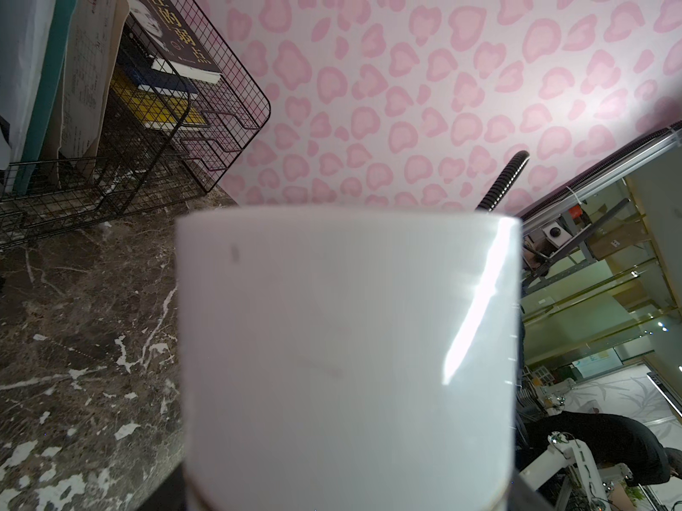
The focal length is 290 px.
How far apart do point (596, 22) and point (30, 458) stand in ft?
3.495

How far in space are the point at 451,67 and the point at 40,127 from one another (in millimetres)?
702

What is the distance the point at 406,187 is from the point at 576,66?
1.356 ft

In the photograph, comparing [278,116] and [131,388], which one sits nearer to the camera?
[131,388]

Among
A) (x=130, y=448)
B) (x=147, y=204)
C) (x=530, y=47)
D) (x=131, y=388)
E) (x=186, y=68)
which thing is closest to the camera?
(x=130, y=448)

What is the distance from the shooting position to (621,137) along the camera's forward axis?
25.49 inches

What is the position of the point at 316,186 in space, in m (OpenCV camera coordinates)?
(-0.067, -0.179, 0.789)

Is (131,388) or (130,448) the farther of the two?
(131,388)

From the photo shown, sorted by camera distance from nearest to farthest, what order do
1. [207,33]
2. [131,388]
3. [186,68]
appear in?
[131,388] → [186,68] → [207,33]

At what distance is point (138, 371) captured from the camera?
40.4 centimetres

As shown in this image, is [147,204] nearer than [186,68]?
No

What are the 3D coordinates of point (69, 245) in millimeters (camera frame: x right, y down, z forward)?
(-394, -13, 415)

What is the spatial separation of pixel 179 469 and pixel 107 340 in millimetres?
434

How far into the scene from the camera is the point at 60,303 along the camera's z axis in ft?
1.227

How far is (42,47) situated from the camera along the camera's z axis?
26.3 cm

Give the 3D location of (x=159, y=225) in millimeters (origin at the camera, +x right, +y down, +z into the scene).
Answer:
(-347, -55, 546)

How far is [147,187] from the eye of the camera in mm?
567

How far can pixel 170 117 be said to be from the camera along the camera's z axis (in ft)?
1.746

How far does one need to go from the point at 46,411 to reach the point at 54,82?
1.099 ft

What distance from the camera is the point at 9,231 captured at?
1.215 ft

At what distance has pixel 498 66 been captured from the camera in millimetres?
614

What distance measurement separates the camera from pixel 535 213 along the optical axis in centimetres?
73.5

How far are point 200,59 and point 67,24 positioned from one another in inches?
10.54
